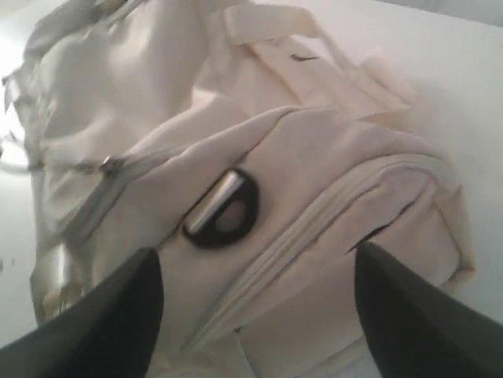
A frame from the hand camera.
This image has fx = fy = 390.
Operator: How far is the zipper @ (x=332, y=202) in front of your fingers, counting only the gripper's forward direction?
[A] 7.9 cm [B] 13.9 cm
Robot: [B]
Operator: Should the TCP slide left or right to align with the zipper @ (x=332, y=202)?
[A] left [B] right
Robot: [B]
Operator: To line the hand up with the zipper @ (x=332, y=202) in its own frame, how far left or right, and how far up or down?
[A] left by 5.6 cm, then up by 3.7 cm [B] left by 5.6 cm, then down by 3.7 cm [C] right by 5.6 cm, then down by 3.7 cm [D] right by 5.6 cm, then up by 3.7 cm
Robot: [C]
